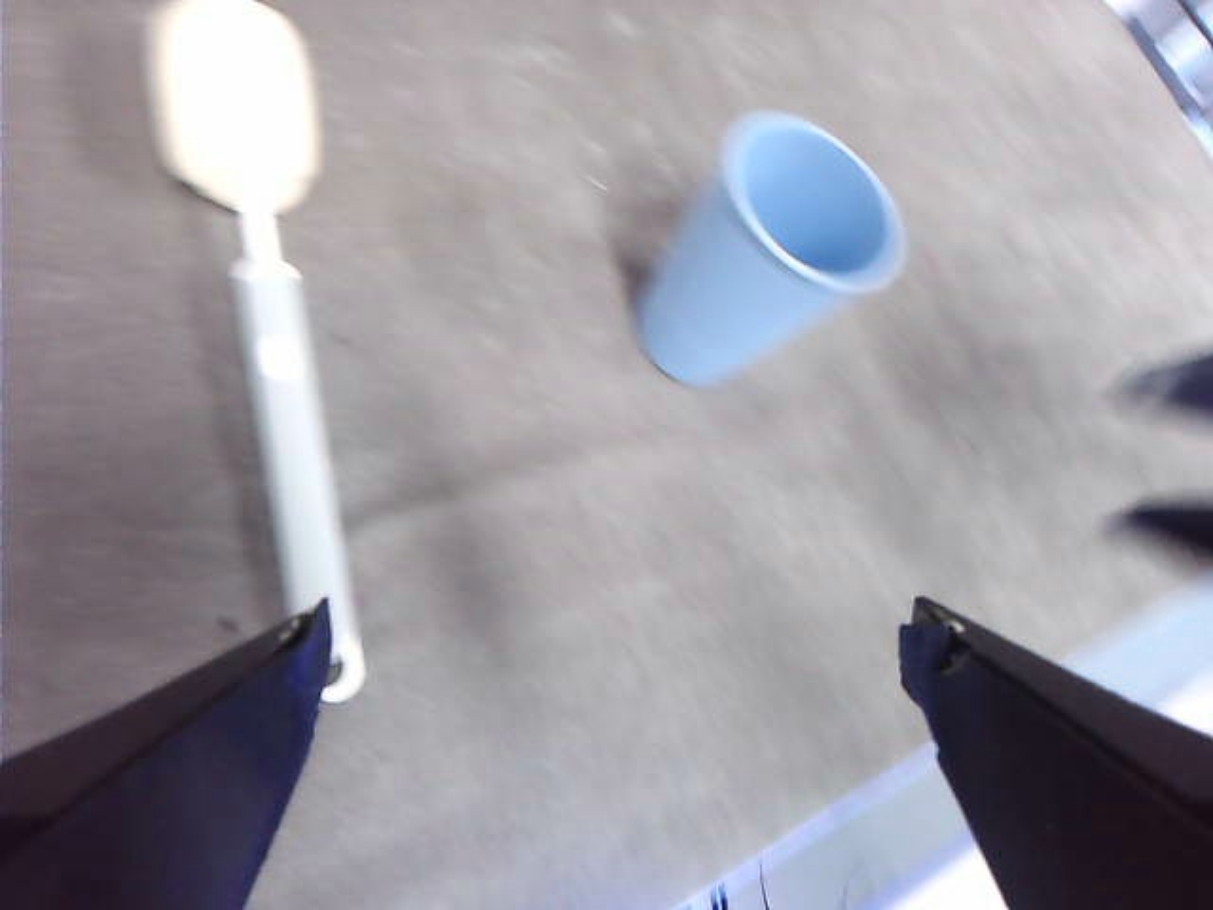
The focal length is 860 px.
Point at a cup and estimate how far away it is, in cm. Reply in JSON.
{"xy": [759, 254], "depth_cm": 33.5}
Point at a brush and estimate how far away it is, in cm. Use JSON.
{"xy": [285, 435], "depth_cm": 30.7}
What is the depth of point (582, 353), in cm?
40.2
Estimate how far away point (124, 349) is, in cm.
31.3
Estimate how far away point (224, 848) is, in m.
0.061
